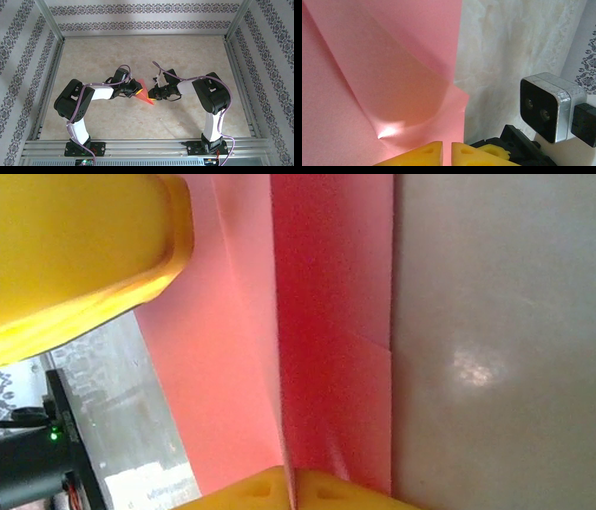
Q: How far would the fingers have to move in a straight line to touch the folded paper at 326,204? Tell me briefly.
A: My estimate: 5.6 cm.
